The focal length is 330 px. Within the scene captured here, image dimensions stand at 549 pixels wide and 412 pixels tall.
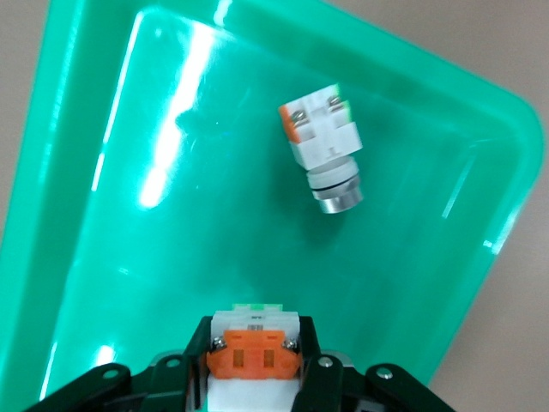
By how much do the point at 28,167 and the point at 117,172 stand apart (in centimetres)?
4.4

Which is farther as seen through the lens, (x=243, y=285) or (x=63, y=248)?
(x=243, y=285)

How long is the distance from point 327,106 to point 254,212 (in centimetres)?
8.0

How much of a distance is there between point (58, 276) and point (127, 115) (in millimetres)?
102

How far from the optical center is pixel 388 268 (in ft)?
0.771

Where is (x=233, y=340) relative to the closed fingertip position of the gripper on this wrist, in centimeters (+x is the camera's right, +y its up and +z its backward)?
(-0.7, 1.1, 3.5)

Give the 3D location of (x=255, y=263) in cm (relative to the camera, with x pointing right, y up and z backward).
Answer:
(-1.5, -3.5, -22.0)

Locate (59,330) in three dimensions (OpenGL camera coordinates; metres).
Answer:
(-0.139, -0.077, -0.210)

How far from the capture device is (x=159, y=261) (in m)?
0.211

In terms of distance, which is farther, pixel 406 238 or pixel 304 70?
pixel 406 238

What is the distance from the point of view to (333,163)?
17.7cm

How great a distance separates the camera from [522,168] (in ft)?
0.683

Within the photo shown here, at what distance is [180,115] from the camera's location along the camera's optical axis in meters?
0.188

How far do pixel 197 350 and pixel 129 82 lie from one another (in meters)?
0.143

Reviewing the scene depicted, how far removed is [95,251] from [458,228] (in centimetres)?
24.1

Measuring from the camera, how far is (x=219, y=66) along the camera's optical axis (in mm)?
184

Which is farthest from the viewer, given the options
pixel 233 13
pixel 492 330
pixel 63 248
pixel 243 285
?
pixel 492 330

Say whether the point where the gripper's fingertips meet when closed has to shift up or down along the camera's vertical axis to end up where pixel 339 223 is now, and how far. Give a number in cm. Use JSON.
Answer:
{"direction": "up", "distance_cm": 5.3}

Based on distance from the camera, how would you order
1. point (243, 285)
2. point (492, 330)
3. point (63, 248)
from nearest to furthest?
1. point (63, 248)
2. point (243, 285)
3. point (492, 330)

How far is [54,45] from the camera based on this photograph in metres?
0.143

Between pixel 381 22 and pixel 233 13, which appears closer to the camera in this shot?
pixel 233 13

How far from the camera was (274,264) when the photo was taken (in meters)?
0.222

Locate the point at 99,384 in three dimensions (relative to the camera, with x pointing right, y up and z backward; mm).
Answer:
(-55, -54, -102)

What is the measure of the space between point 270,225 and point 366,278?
0.080 m

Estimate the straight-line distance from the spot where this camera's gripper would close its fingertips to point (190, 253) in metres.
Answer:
0.075

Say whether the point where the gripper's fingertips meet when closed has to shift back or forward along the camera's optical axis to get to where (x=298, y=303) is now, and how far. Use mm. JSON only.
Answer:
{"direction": "forward", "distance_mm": 68}

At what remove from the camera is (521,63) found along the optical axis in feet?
0.680
